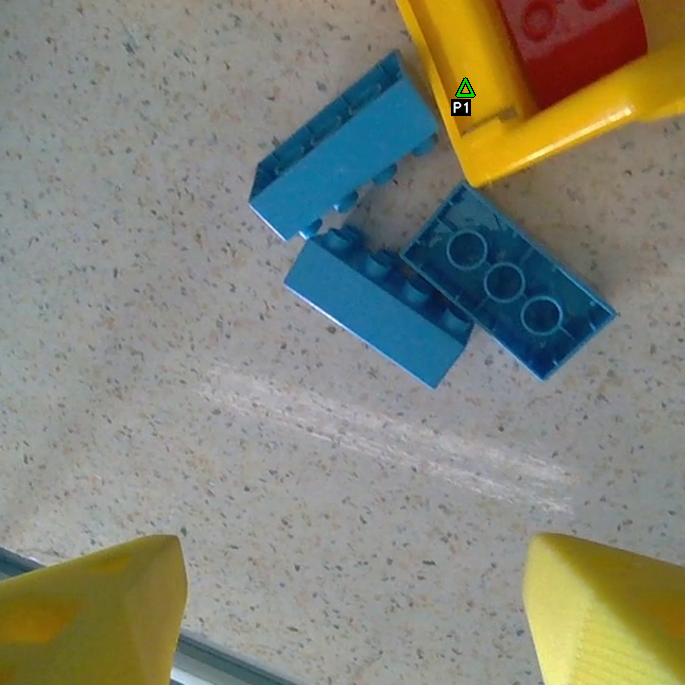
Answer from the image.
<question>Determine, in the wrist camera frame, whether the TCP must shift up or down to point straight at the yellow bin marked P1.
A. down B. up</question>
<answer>B</answer>
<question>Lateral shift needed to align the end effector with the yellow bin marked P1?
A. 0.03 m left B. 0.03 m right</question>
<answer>B</answer>
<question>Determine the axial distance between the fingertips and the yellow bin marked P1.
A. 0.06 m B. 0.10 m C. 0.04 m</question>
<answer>B</answer>
